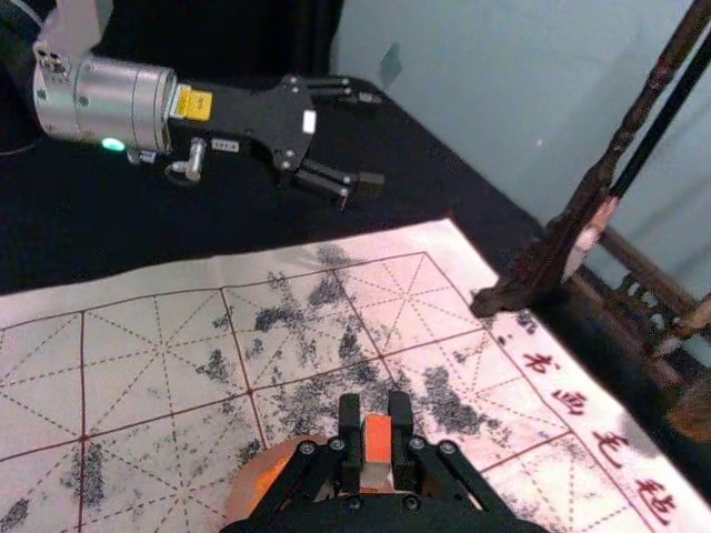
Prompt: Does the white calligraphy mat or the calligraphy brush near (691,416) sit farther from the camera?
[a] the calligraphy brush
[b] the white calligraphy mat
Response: b

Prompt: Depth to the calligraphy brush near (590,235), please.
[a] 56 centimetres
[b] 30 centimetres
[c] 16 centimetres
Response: b

